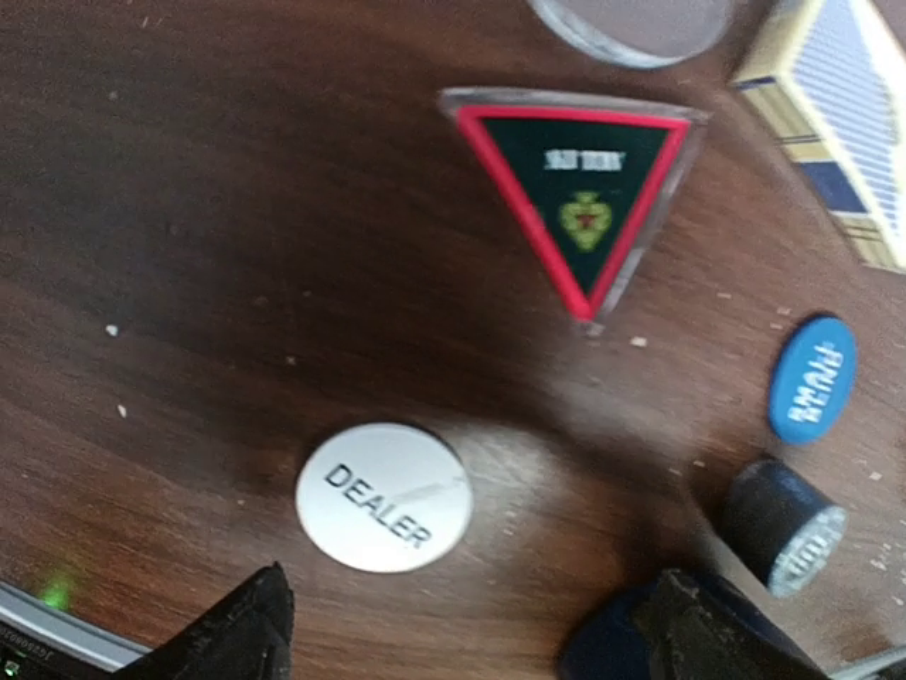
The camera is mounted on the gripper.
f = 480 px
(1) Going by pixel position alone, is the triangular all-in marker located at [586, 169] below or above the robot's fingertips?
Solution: Above
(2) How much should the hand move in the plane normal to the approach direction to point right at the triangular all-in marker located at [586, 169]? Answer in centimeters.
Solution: Right 2.8 cm, up 8.3 cm
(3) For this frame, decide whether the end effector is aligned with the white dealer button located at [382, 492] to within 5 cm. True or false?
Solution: True
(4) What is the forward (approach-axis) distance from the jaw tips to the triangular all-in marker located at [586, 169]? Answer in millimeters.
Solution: 53 mm
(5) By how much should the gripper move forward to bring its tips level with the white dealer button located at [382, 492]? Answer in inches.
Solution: 1.3 in
